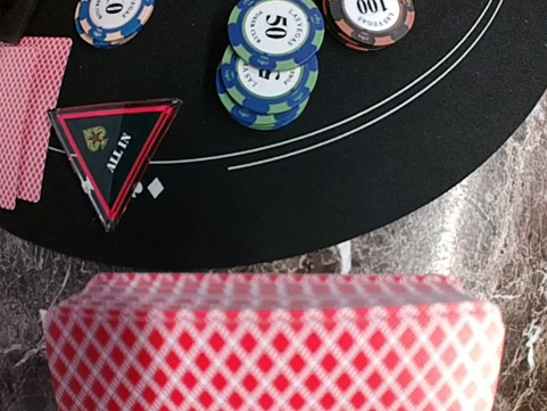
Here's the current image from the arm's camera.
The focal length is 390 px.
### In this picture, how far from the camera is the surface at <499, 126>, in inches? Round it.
7 inches

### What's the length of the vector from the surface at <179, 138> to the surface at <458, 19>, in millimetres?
150 millimetres

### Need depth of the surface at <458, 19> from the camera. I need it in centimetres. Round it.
17 centimetres

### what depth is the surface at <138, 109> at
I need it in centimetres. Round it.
17 centimetres

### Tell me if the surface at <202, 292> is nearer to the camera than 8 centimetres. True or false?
true

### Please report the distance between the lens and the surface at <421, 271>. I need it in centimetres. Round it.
18 centimetres

